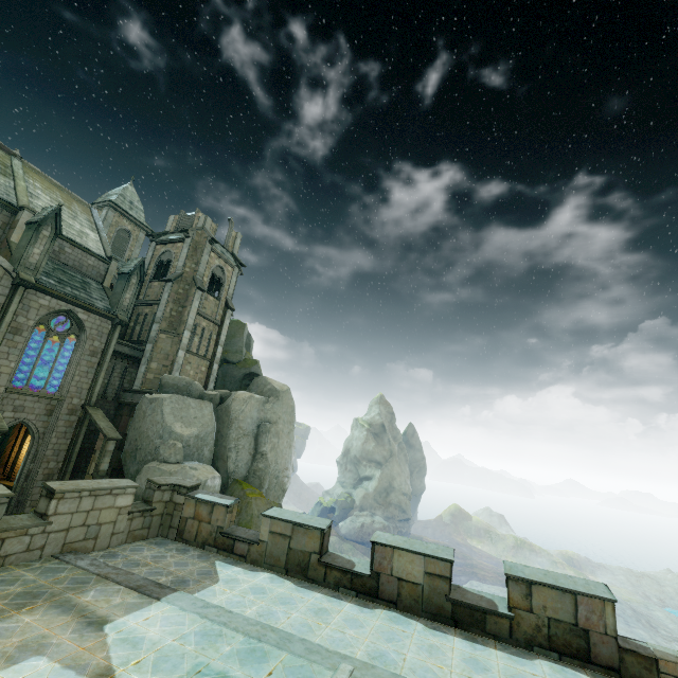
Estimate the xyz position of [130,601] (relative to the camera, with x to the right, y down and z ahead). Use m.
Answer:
(-4.64, 5.85, 7.56)

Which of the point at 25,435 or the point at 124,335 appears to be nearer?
the point at 25,435

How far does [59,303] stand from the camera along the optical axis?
69.6 ft

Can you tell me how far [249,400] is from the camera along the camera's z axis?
90.1 ft

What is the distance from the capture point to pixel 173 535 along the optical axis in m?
12.3

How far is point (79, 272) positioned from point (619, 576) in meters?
106

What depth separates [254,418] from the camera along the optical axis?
1105 inches

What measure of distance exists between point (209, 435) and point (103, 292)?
13.3 meters

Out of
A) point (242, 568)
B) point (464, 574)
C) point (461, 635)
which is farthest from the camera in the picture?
point (464, 574)

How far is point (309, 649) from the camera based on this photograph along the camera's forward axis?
6.70 m

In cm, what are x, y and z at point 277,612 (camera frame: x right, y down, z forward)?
(-150, 664, 822)

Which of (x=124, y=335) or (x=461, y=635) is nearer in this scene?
(x=461, y=635)

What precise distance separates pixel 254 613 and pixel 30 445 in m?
20.6

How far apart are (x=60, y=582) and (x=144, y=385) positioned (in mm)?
19499

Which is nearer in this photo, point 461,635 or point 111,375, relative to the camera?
point 461,635

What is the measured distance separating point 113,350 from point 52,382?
17.5 ft

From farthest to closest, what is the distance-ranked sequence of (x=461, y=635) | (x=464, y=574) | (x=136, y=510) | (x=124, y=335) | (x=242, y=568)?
1. (x=464, y=574)
2. (x=124, y=335)
3. (x=136, y=510)
4. (x=242, y=568)
5. (x=461, y=635)

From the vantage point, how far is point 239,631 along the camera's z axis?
6.96 meters

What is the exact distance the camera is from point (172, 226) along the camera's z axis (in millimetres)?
32375

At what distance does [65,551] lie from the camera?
9531mm

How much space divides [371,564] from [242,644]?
4348 millimetres

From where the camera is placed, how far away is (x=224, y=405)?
2734 cm

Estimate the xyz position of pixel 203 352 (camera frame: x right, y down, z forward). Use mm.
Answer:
(-11947, 1171, 29984)
